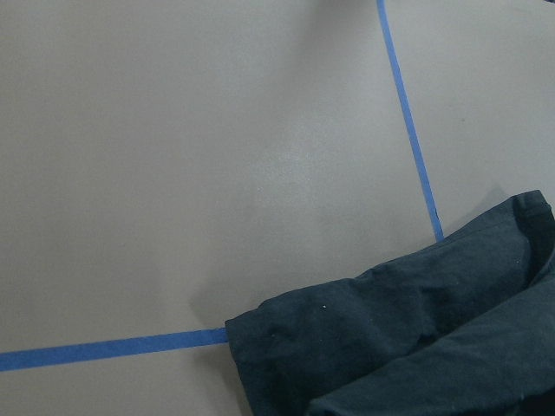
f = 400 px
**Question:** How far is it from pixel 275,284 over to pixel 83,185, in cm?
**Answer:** About 14.8 cm

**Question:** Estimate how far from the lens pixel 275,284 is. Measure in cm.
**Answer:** About 29.3 cm

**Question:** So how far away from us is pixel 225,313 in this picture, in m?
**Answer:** About 0.275 m

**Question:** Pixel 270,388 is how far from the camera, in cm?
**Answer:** About 25.8 cm

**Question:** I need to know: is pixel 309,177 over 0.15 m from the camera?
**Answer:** Yes

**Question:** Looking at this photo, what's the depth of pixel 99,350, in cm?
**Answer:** About 24.2 cm

